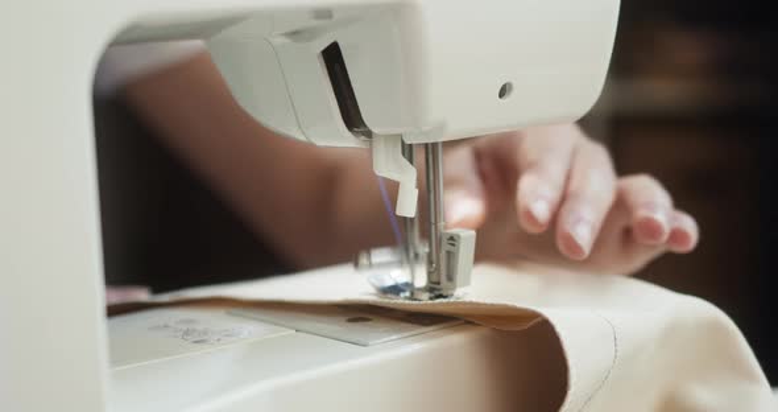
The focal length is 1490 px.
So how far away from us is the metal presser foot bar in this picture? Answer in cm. about 54.0 centimeters
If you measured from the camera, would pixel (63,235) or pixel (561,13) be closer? pixel (63,235)
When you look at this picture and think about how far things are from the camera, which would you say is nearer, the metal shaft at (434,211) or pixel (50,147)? pixel (50,147)
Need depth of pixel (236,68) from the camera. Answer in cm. about 51.1 centimeters
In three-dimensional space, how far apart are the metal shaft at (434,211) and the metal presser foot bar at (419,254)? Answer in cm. about 3.8 centimeters
